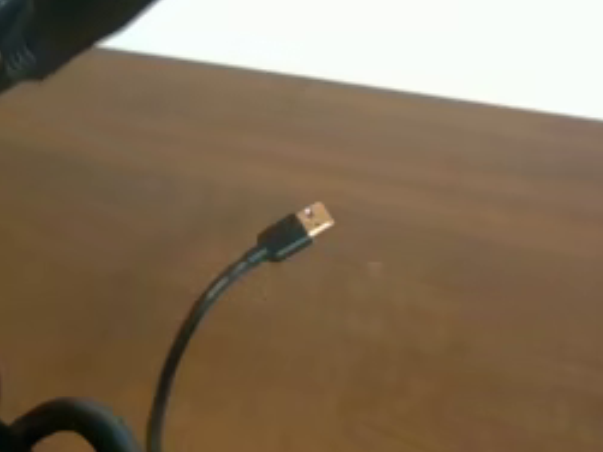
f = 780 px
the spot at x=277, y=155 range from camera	623 mm
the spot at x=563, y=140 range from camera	637 mm
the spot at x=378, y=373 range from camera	485 mm
